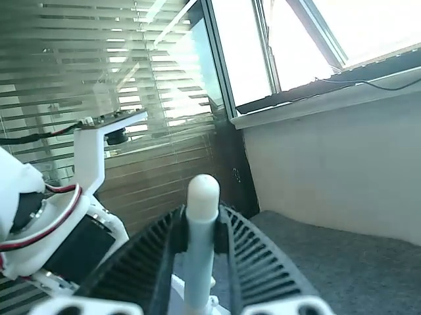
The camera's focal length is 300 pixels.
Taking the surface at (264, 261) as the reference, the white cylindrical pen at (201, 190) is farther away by 2.6 cm.
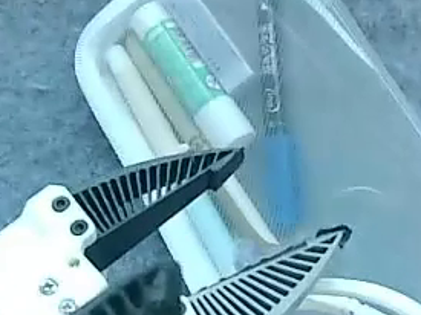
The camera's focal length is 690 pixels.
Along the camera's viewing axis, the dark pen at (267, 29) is 32.2 cm out.
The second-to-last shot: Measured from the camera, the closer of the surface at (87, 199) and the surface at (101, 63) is the surface at (87, 199).
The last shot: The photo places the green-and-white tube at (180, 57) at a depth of 33.6 cm.
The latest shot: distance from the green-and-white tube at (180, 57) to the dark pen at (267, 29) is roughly 4.5 cm
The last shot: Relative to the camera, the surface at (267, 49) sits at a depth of 32.1 cm.
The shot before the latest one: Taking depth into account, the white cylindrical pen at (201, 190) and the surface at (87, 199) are 8.1 cm apart.
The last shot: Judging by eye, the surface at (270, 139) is 31.4 cm from the camera.
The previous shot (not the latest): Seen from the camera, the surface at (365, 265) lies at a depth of 46.7 cm.
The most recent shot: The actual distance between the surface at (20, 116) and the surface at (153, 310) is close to 27.5 cm.
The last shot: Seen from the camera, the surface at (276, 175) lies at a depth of 31.1 cm.
